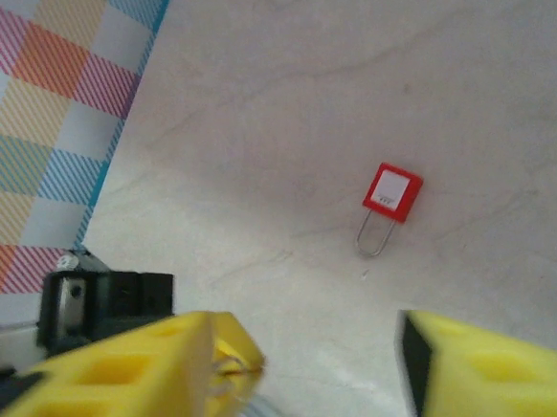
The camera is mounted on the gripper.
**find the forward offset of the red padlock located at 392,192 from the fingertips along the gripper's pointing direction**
Approx. 234 millimeters.

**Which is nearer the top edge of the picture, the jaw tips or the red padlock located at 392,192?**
The red padlock located at 392,192.

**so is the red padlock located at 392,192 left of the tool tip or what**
No.

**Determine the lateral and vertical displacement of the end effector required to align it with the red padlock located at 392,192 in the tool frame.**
79 millimeters right / 80 millimeters down.

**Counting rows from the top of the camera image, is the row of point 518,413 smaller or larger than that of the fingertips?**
Larger.

